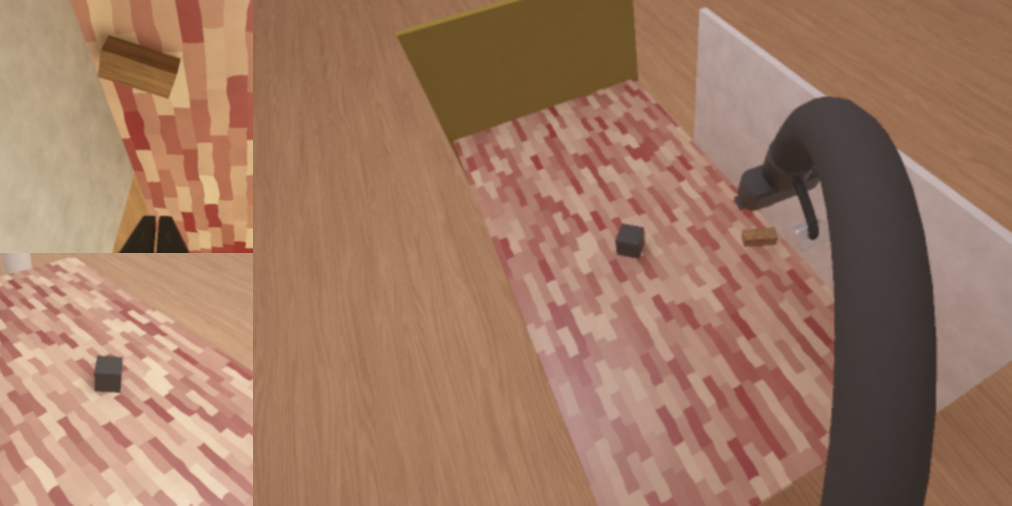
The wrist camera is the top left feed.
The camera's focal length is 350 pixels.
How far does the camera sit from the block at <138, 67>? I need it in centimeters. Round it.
30 cm.
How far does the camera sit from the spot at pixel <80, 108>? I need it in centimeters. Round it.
80 cm.
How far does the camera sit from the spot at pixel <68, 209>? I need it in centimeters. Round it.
74 cm.
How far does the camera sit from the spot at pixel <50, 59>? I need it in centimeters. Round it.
70 cm.
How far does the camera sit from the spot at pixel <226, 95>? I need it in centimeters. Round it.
33 cm.
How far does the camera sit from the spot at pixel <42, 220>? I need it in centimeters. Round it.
65 cm.
